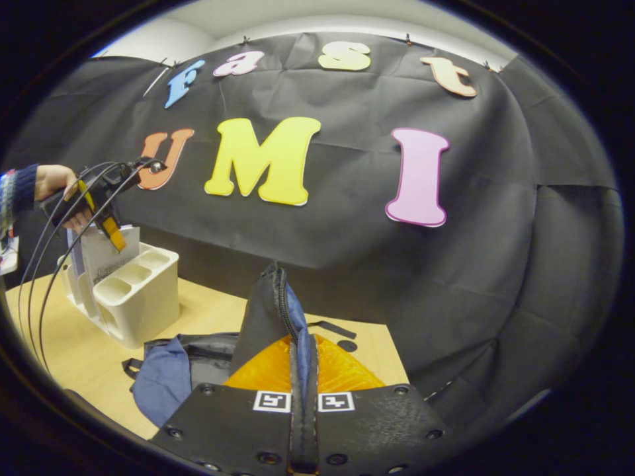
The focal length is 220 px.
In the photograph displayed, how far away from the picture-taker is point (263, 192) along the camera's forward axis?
59.9 cm

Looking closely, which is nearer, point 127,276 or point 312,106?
point 127,276

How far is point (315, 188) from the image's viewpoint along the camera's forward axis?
1.861ft

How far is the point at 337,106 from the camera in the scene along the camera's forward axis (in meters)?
0.54

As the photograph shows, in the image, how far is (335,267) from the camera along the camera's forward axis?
1.887 feet

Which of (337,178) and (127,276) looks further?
(337,178)

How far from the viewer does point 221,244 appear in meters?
0.63

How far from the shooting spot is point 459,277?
501 millimetres

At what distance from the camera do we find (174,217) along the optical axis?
2.147 ft

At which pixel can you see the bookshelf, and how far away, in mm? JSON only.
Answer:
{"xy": [146, 304], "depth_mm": 322}

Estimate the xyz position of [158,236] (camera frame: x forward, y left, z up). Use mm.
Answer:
(669, 602, 24)

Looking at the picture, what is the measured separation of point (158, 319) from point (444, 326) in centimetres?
77.0

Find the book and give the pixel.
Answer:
(103, 258)

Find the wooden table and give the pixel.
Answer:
(80, 350)

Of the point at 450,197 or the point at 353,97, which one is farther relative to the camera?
the point at 353,97

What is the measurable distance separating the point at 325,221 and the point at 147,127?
1.02m

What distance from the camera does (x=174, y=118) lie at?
648 mm

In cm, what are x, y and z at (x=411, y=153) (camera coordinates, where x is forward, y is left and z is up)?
(48.3, -24.2, 24.8)

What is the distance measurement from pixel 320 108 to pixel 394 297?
67.0cm

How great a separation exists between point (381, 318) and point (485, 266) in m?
0.36

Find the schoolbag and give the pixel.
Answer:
[278, 297]
